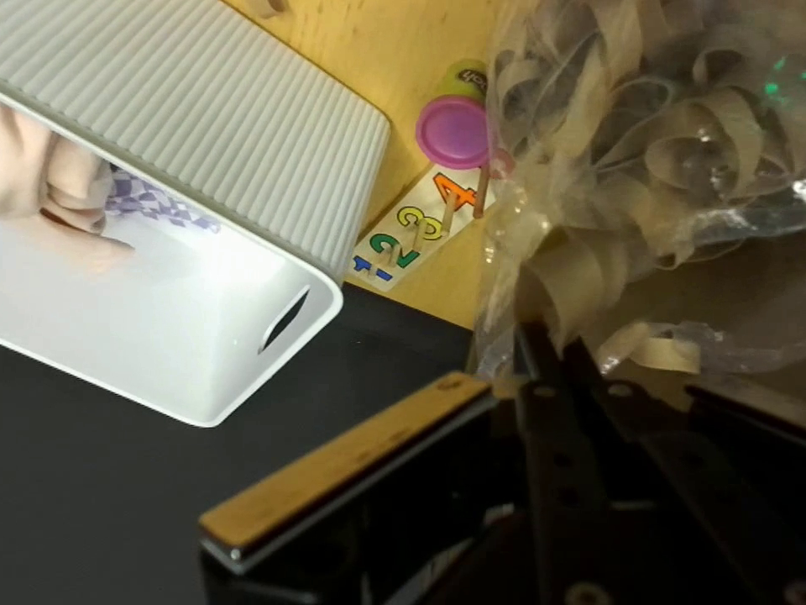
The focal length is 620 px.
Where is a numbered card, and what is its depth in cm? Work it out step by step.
Position in the image: (406, 238)
Edges: (395, 203), (439, 247)
Apparent size = √((439 - 395)² + (247 - 203)²) = 62 px
Real size ≈ 5.3 cm
Depth = focal length × real size / apparent size = 620 × 5.3 / 62 = 53.0 cm
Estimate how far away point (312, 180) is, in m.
0.36
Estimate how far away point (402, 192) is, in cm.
48.8
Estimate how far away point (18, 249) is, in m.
0.51
